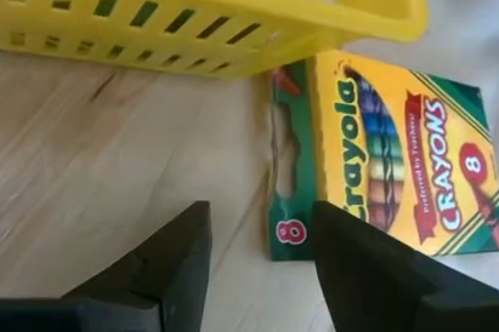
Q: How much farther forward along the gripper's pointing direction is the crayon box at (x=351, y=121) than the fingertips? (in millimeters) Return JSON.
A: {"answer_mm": 28}
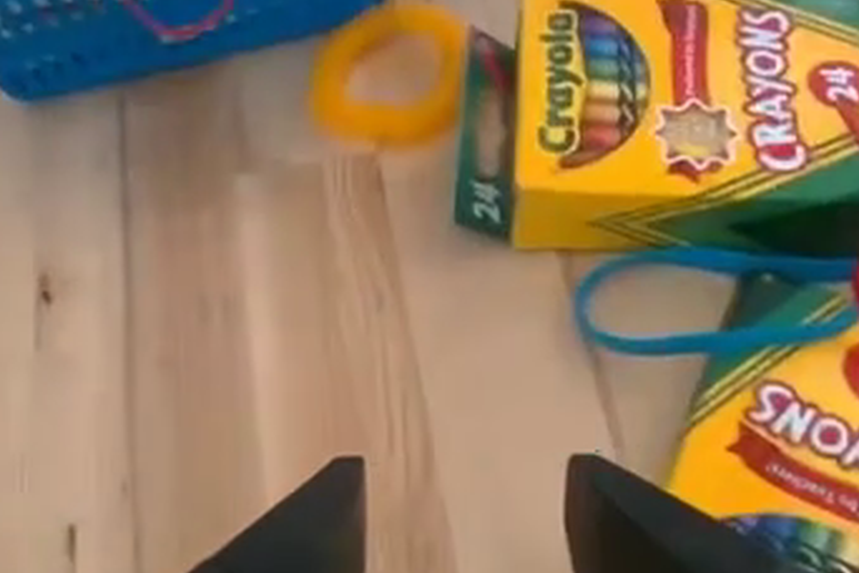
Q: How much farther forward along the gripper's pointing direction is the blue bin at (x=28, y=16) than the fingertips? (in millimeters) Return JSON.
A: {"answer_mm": 147}
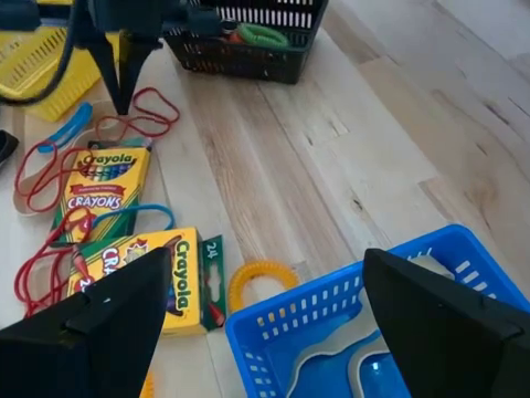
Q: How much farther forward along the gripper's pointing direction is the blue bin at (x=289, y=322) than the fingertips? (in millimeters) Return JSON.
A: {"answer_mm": 93}
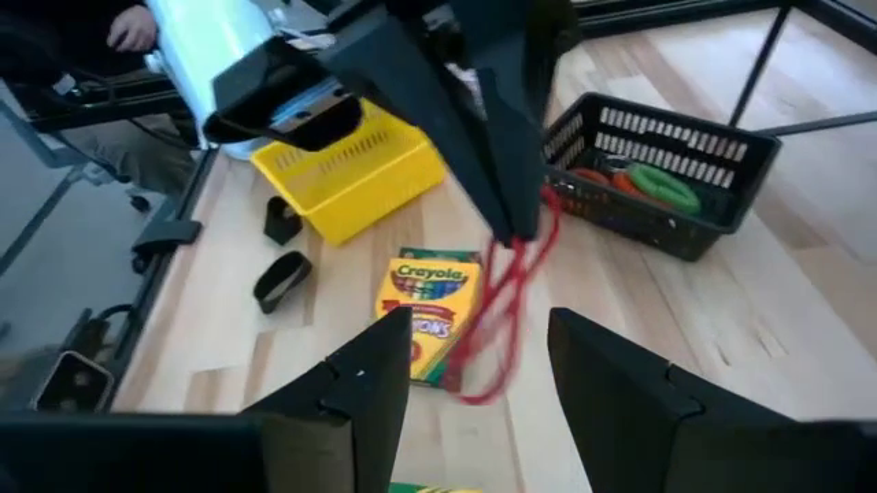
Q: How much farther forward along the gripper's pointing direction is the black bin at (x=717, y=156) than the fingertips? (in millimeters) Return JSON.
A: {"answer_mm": 260}
